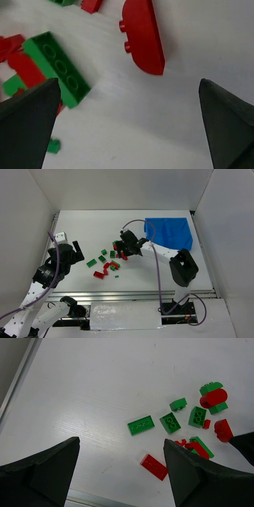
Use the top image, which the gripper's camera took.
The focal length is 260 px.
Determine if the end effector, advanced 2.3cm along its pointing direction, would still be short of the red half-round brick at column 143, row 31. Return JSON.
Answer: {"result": true}
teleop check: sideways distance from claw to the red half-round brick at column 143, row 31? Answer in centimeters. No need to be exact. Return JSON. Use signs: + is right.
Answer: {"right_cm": 1}
